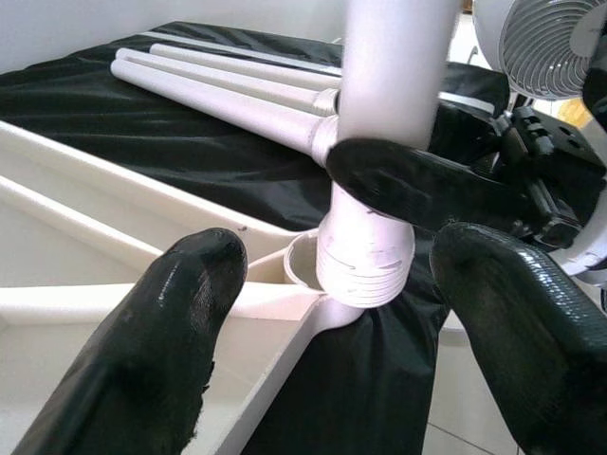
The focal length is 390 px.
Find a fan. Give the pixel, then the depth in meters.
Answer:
(550, 43), 0.542 meters

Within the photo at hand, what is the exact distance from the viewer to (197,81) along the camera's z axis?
47.5 centimetres

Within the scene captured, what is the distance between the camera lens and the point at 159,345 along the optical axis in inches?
2.37

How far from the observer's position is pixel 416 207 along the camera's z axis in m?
0.134

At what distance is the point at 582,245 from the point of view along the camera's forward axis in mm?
164

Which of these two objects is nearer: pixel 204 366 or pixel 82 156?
pixel 204 366

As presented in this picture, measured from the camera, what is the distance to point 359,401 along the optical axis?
0.631 feet

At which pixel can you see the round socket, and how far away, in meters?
(299, 266), 0.212 meters

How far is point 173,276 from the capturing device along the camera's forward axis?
7.0 centimetres

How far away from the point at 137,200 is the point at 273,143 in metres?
0.150

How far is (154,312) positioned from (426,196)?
9.8 centimetres

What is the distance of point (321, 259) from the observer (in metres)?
0.187

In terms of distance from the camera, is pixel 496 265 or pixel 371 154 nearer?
pixel 496 265

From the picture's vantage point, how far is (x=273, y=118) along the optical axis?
14.16 inches

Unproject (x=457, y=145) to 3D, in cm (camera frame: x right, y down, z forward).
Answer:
(7.2, -4.0, 18.3)

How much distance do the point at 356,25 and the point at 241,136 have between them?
0.933 ft

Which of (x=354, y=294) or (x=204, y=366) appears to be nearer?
(x=204, y=366)

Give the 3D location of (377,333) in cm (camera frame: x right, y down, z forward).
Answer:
(4.0, 6.1, 22.2)

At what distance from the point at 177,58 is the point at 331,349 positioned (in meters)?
0.501
